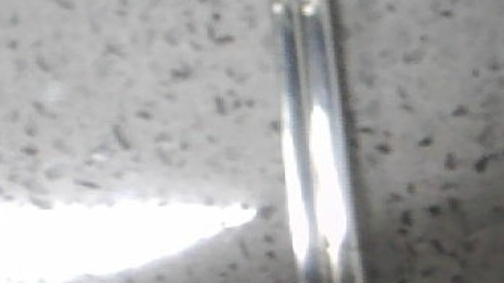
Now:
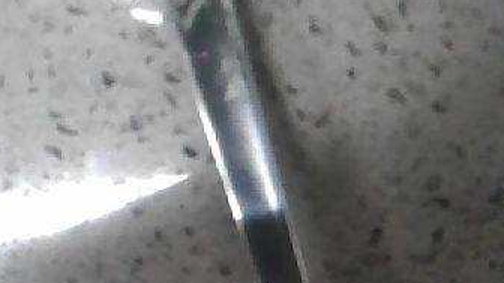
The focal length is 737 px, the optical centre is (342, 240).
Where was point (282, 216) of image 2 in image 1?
moved
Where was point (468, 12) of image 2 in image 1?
out of view
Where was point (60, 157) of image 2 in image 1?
out of view
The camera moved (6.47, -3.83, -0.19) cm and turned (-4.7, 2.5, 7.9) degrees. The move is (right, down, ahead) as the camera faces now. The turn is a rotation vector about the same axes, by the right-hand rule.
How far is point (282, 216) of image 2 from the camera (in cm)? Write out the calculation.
Match in image 1: it moved, so can't triangulate
Depth: about 11.2 cm
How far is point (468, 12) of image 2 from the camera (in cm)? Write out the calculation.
Match in image 1: out of view, so can't triangulate
Depth: about 10.6 cm
